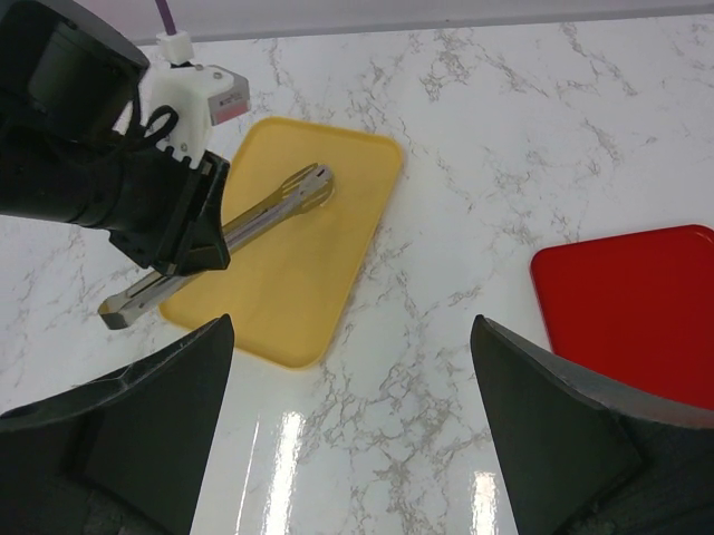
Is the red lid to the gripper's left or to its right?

right

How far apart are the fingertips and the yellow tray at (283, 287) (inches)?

14.2

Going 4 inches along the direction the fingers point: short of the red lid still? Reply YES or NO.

YES.

